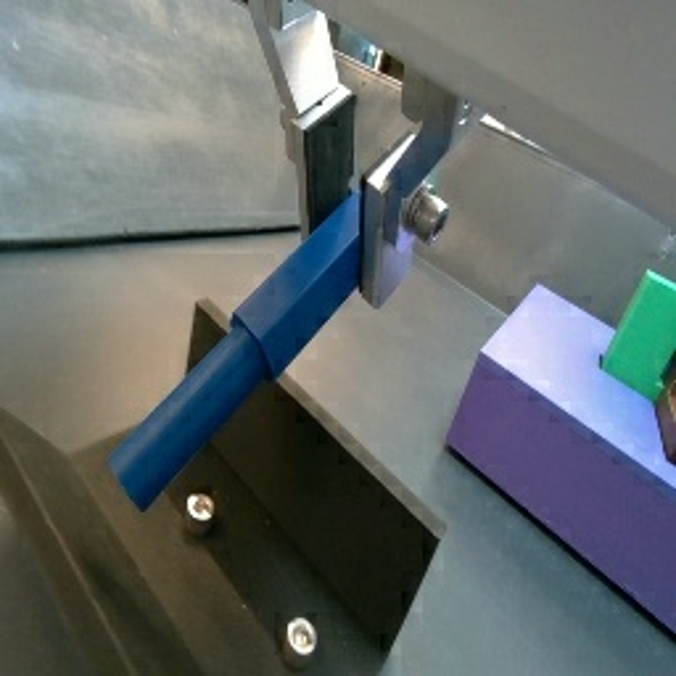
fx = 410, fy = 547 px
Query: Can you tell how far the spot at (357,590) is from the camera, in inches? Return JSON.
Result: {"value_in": 5.7}
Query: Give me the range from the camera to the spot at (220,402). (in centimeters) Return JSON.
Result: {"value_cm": 11.5}
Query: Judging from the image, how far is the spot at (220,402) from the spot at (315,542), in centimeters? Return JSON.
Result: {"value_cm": 6.4}
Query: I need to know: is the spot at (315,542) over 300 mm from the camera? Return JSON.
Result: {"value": false}
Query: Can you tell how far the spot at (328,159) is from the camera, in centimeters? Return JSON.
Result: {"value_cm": 14.0}
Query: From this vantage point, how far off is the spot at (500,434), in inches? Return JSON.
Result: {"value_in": 9.2}
